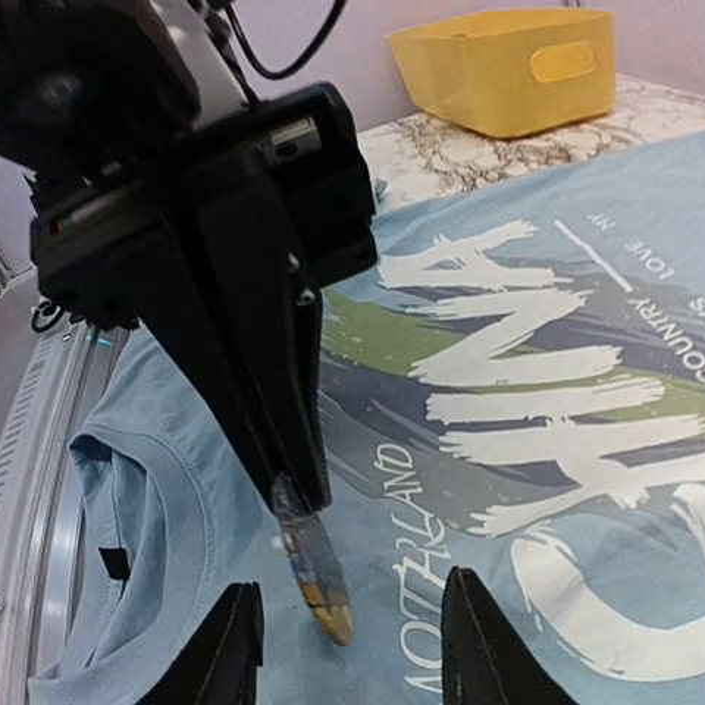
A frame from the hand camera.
the T-shirt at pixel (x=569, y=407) left-right relation to gripper	right
fingertip plane to the T-shirt	11.6 cm
